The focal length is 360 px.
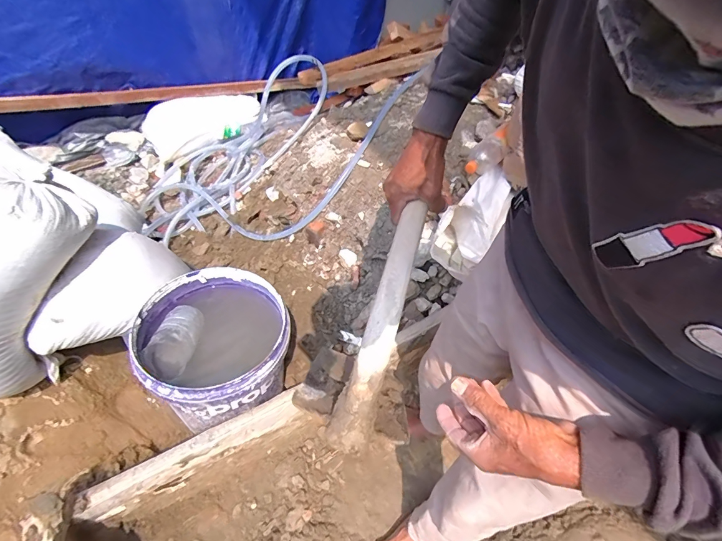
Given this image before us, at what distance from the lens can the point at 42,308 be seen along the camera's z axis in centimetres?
74.6

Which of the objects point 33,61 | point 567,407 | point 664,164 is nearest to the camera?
point 664,164

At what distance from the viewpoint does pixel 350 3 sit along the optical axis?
5.601 feet

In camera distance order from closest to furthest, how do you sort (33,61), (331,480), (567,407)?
(567,407) < (331,480) < (33,61)

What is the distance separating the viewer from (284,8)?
173.2 cm

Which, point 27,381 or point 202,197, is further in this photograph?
point 202,197

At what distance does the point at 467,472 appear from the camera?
558 mm

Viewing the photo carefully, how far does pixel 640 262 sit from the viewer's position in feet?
0.650

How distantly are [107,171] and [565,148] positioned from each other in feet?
5.947

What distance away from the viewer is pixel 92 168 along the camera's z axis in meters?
1.509

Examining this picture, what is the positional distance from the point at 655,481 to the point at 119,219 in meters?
1.430

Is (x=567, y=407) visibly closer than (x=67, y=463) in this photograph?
Yes

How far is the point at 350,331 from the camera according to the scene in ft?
3.380

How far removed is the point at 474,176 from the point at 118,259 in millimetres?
974

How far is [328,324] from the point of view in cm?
104.8

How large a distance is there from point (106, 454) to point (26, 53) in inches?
53.53

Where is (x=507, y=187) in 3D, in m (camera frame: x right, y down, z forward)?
(0.411, -0.231, 1.012)

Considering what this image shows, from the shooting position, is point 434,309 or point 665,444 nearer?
point 665,444

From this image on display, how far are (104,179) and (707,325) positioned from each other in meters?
1.854

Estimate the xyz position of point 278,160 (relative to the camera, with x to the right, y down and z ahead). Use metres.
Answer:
(-0.314, -0.419, 1.377)

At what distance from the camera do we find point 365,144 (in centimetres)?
118.3

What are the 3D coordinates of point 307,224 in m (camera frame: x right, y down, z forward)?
(-0.174, -0.150, 1.167)

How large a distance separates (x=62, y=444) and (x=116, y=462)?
0.152m
